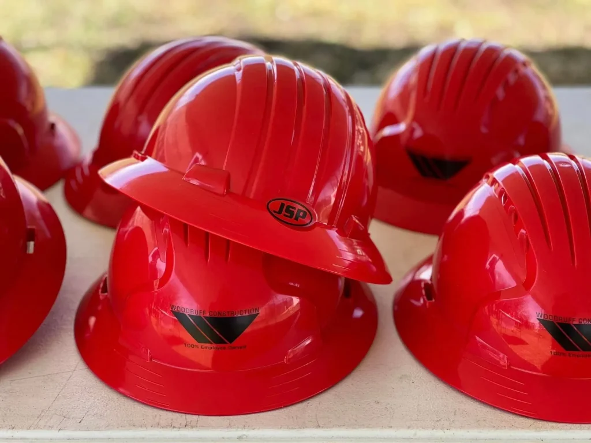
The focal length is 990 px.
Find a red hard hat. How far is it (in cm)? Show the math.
Pixel: (216, 323)
Edge pixels: (81, 304), (370, 344)
Apparent size = √((370 − 81)² + (344 − 304)²) = 292 px
True size ≈ 26.6 cm
Distance from the camera = focal length × true size ÷ apparent size = 990 × 26.6 ÷ 292 = 90.2 cm
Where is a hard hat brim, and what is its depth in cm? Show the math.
Pixel: (223, 384)
Edge pixels: (89, 365), (363, 358)
Apparent size = √((363 − 89)² + (365 − 358)²) = 274 px
True size ≈ 25.3 cm
Distance from the camera = focal length × true size ÷ apparent size = 990 × 25.3 ÷ 274 = 91.4 cm
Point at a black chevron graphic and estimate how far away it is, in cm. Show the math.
Pixel: (214, 327)
Edge pixels: (182, 326), (249, 325)
Apparent size = √((249 − 182)² + (326 − 325)²) = 67 px
True size ≈ 6.0 cm
Distance from the camera = focal length × true size ÷ apparent size = 990 × 6.0 ÷ 67 = 88.7 cm
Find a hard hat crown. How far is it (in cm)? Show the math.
Pixel: (272, 139)
Edge pixels: (169, 105), (373, 169)
Apparent size = √((373 − 169)² + (169 − 105)²) = 214 px
True size ≈ 19.6 cm
Distance from the camera = focal length × true size ÷ apparent size = 990 × 19.6 ÷ 214 = 90.7 cm
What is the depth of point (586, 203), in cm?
91.3
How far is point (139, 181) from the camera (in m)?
0.88
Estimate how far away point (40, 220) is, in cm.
104.0
